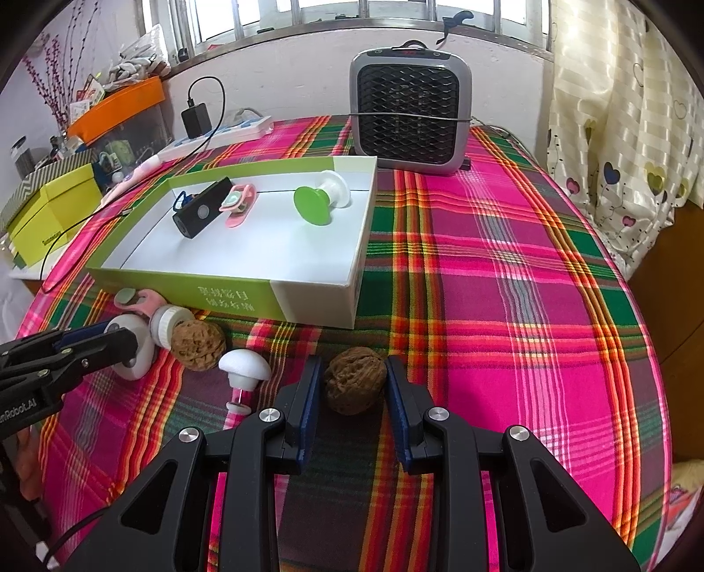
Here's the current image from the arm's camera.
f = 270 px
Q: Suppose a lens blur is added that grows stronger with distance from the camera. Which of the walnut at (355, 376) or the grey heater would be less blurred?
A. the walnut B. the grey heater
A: A.
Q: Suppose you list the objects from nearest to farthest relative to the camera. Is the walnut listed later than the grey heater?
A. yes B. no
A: B.
